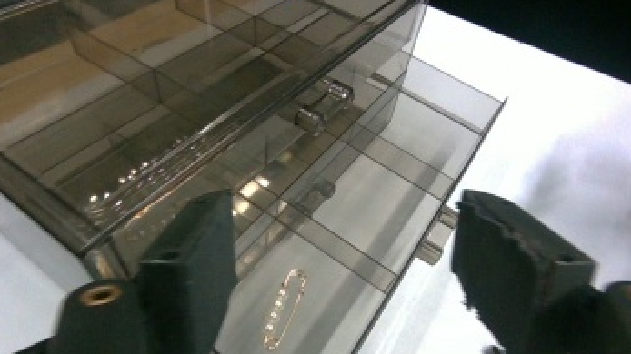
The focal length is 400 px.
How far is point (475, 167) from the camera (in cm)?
29.1
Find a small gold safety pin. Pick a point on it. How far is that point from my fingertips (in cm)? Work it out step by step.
Where the fingertips would meet: at (345, 227), depth ≈ 11.2 cm
Small gold safety pin: at (284, 309), depth ≈ 20.7 cm
Ahead = object depth - fingertip depth = 20.7 - 11.2 = 9.5 cm
Right of the fingertips ≈ -2.3 cm
Down from the fingertips ≈ 4.9 cm
Total distance = sqrt(ahead^2 + right^2 + down^2) = sqrt(9.5^2 + (-2.3)^2 + 4.9^2) = 10.9 cm
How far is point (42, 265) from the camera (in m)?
0.190
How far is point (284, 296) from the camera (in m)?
0.211
